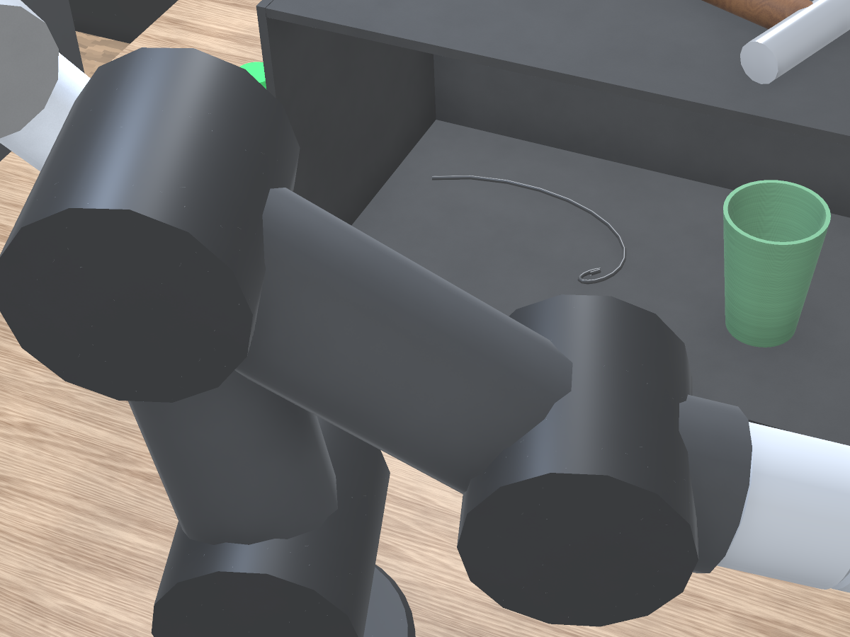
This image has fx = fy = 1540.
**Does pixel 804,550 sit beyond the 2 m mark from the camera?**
No

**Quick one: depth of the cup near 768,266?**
1.019 m

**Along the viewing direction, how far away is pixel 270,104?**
0.694 m

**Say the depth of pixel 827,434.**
1.013 m

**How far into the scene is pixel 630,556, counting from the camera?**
0.694 m

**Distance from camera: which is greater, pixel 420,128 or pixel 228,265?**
Pixel 420,128

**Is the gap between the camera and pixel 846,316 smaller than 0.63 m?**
No

